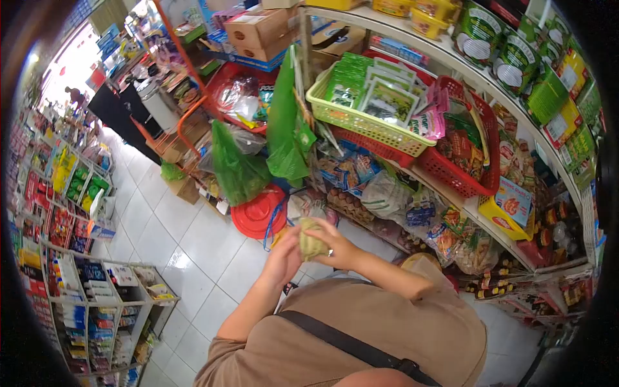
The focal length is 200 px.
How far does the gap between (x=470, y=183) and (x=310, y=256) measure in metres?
0.471

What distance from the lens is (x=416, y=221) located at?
0.768m

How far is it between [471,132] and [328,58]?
0.561 m

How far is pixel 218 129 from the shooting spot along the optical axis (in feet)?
2.276

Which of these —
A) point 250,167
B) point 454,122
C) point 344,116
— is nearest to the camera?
point 344,116

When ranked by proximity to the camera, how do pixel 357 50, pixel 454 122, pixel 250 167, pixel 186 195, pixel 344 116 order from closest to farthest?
pixel 344 116, pixel 454 122, pixel 357 50, pixel 250 167, pixel 186 195

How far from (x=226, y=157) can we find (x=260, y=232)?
511 mm

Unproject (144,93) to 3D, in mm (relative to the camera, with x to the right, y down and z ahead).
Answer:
(-545, -298, 425)

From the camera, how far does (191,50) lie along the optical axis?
3.589 feet

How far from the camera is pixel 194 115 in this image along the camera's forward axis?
2.665 feet

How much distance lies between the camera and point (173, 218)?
4.837 ft

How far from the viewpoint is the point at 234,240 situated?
56.08 inches

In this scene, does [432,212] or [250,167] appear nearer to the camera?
[432,212]

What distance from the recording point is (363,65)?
46.7cm

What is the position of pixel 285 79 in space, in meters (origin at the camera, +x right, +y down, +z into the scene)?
(-0.068, -0.280, 0.475)

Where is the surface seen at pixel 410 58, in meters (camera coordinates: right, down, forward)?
(0.925, -1.167, 1.401)

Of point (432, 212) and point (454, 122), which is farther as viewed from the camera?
point (432, 212)

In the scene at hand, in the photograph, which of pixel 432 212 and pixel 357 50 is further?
pixel 432 212

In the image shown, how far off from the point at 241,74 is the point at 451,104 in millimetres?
973

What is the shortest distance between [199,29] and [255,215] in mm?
1161

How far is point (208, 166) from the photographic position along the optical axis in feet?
2.479

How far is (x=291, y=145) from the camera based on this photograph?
0.641m

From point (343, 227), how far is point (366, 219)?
34.9 centimetres
